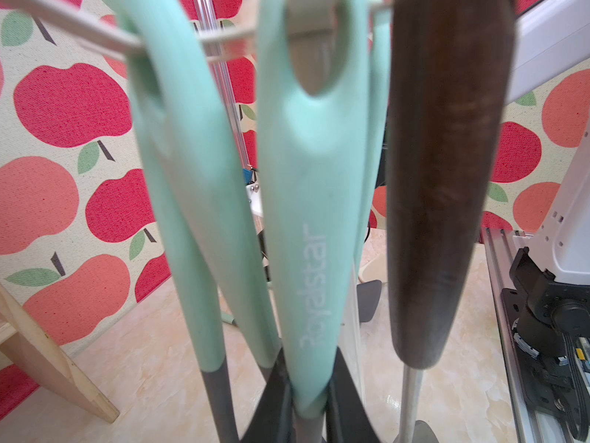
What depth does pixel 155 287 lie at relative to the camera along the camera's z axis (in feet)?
2.109

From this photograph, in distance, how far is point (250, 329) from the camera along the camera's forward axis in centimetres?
7.8

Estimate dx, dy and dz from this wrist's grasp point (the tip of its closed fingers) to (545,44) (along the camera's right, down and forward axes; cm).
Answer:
(18.5, -17.5, 7.9)

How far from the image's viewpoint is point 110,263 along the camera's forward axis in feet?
1.830

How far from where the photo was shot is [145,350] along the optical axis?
1.587 ft

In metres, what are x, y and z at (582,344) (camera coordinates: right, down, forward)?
(0.426, 0.171, 0.344)

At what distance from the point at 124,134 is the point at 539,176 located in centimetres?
91.1

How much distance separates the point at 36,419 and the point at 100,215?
32.3 centimetres

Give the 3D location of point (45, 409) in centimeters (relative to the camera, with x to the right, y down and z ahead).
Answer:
(-39.7, 28.0, 42.3)

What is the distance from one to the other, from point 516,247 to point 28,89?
99.2 cm

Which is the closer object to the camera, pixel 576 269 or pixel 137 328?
pixel 576 269

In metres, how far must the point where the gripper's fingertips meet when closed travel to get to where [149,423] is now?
0.422

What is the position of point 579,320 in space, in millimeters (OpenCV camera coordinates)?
(330, 108, 269)

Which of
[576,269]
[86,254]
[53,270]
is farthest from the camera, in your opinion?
[86,254]

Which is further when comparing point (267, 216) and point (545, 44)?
point (545, 44)

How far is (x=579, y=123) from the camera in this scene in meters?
0.439

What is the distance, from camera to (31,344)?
31.2cm

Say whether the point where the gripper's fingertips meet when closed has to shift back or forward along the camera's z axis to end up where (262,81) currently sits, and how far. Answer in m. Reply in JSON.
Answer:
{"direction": "back", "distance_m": 0.046}

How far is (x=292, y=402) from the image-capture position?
7.6cm

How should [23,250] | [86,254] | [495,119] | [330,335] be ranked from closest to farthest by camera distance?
1. [495,119]
2. [330,335]
3. [23,250]
4. [86,254]

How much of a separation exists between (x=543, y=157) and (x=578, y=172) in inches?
14.11

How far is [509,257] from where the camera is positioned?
51.3 cm

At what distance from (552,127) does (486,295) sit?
340mm

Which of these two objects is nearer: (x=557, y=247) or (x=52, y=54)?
(x=557, y=247)

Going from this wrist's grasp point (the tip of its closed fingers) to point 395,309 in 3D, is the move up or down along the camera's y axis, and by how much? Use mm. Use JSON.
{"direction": "up", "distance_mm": 24}

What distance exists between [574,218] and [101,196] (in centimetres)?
75.0

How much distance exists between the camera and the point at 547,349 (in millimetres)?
321
